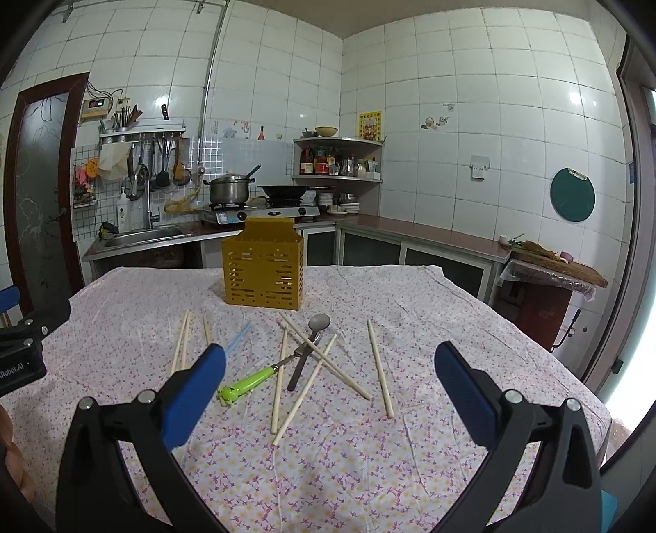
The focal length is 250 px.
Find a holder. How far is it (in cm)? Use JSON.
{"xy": [263, 271], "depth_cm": 46.2}
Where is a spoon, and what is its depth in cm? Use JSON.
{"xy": [319, 322], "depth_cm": 40.3}
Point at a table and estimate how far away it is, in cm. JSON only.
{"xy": [410, 312], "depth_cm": 47.7}
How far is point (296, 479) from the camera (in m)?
0.16
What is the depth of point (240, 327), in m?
0.40
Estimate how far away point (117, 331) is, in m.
0.32
